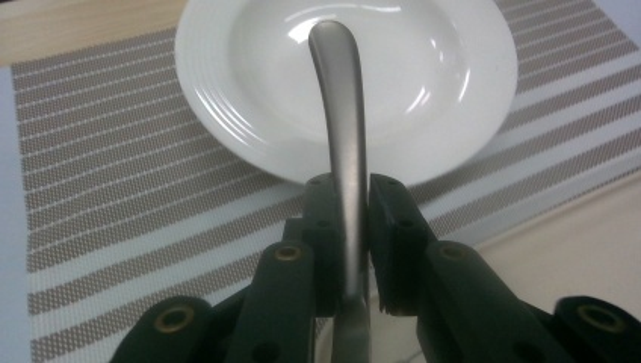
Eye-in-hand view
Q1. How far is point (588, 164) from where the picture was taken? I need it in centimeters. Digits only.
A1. 21.1

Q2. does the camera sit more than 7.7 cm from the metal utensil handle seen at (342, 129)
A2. yes

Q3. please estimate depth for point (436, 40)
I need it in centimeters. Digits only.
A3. 22.7

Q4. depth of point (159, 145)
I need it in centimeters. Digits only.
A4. 20.1

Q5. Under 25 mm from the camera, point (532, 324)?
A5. no

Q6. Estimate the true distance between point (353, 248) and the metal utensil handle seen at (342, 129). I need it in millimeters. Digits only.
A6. 35

